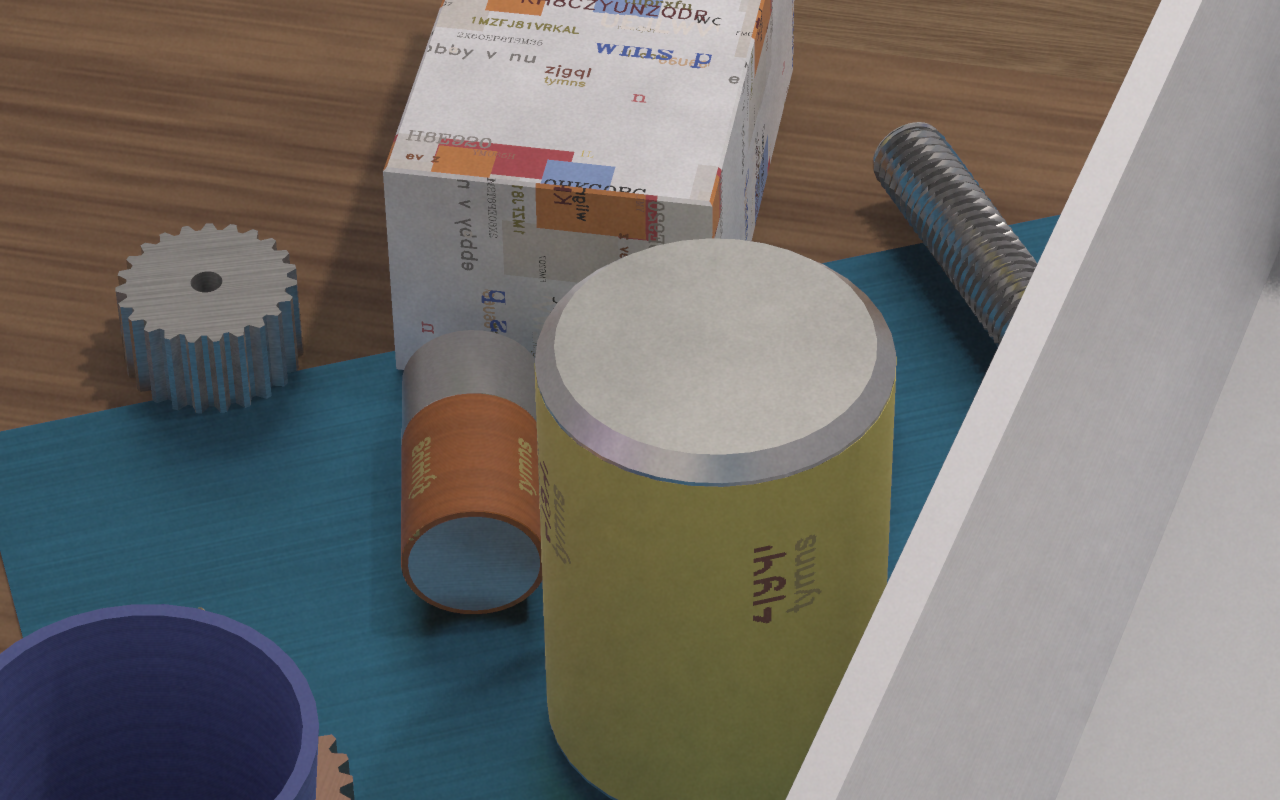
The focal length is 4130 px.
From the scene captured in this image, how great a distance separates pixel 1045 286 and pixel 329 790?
211mm

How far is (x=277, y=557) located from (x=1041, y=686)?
0.664ft

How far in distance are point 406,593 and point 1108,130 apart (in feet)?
0.748

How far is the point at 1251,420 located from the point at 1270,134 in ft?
0.226

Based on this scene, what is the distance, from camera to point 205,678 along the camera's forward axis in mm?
794

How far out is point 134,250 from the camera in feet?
3.398

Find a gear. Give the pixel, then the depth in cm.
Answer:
[210, 318], 98.1 cm

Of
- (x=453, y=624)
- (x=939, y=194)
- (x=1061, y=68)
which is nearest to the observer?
(x=453, y=624)

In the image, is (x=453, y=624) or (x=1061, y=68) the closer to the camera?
(x=453, y=624)

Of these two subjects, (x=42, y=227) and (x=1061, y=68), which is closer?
(x=42, y=227)

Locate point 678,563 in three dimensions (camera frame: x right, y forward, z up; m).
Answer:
(0.008, 0.834, -0.033)

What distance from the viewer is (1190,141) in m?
0.855

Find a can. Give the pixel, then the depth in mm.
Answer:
[708, 513], 824 mm

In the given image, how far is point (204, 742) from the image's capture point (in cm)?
80.5

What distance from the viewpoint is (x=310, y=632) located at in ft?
3.072

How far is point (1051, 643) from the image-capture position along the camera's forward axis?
83.8cm

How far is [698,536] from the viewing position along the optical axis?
2.717 feet

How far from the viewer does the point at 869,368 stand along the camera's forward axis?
2.744 ft

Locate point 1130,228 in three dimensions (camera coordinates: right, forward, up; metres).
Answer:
(0.096, 0.810, 0.034)
